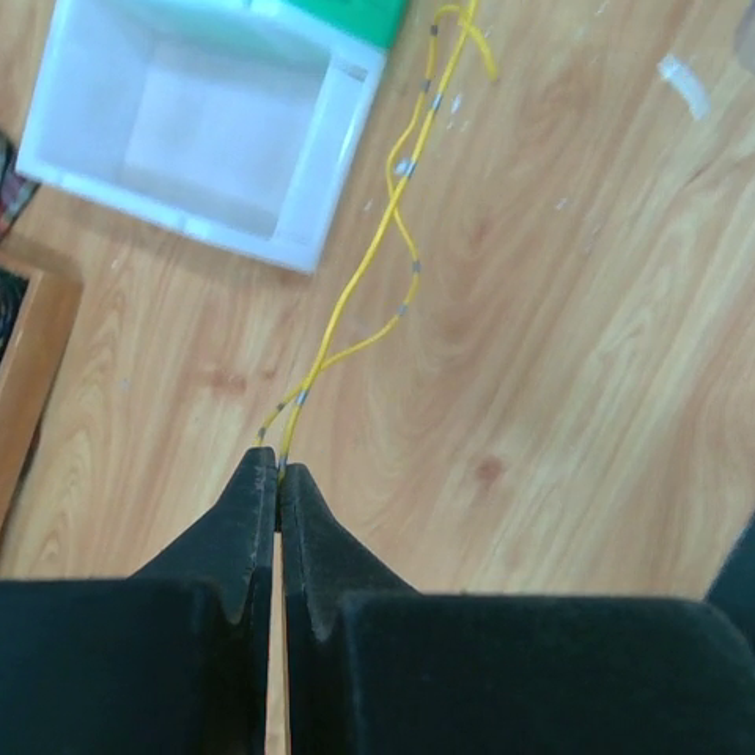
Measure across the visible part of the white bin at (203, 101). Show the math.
Real size ≈ 18.5 cm
Opposite edges: (46, 52), (353, 154)
Apparent size = √((353 − 46)² + (154 − 52)²) = 324 px
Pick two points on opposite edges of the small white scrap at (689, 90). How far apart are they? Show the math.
Real size ≈ 3.4 cm
Opposite edges: (664, 57), (707, 113)
Apparent size = √((707 − 664)² + (113 − 57)²) = 71 px
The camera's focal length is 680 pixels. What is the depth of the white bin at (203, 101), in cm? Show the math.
Depth = focal length × real size ÷ apparent size = 680 × 18.5 ÷ 324 = 38.8 cm
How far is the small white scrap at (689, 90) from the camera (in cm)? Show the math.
Depth = focal length × real size ÷ apparent size = 680 × 3.4 ÷ 71 = 32.6 cm
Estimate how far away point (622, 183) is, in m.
0.33
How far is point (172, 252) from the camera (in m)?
0.45
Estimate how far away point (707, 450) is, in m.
0.32
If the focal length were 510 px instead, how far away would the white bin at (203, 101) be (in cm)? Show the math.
Depth = focal length × real size ÷ apparent size = 510 × 18.5 ÷ 324 = 29.1 cm
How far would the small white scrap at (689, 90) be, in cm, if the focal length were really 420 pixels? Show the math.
Depth = focal length × real size ÷ apparent size = 420 × 3.4 ÷ 71 = 20.1 cm
